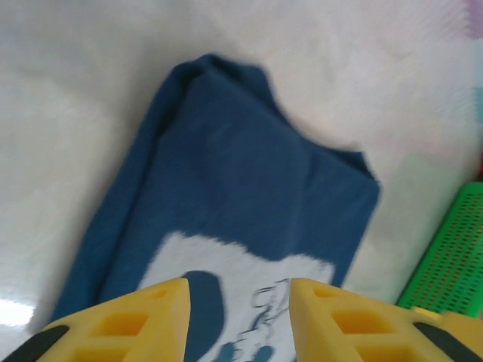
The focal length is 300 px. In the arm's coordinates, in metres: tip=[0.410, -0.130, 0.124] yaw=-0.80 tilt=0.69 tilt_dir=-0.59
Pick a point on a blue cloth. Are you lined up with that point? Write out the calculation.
Blue cloth: at (222, 199)
Where the gripper would land if lowered vertically: (133, 206)
Gap right in the picture ≈ 0.051 m
Gap up in the picture ≈ -0.006 m (measured in the arm's xy plane; from this camera angle, the point appears above the landing spot)
Picture right, in the arm's axes = (cos(yaw), sin(yaw)) = (cos(-0.80), sin(-0.80)) = (0.697, -0.717)
Picture up, in the arm's axes = (-sin(yaw), cos(yaw)) = (0.717, 0.697)
Move = gap right × picture right + gap up × picture up = 0.051 × (0.697, -0.717) + (-0.006) × (0.717, 0.697) = (0.031, -0.041) m
Target = tip + move = (0.410, -0.130) + (0.031, -0.041) = (0.441, -0.171) m
Distance to move = √(0.031² + (-0.041)²) = 0.051 m
Lined up (within 0.02 m)? 0.051 ≥ 0.02, so no
